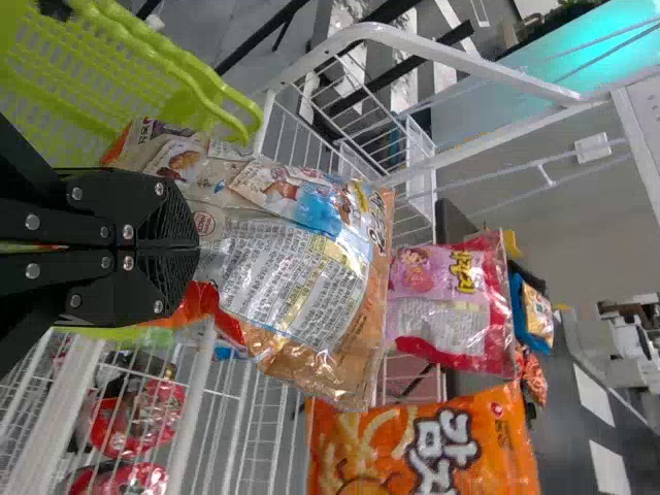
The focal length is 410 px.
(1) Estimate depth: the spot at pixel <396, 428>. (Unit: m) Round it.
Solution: 0.39 m.
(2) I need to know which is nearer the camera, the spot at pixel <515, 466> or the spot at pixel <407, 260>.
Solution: The spot at pixel <515, 466>.
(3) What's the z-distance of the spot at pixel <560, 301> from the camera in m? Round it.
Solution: 2.12 m.
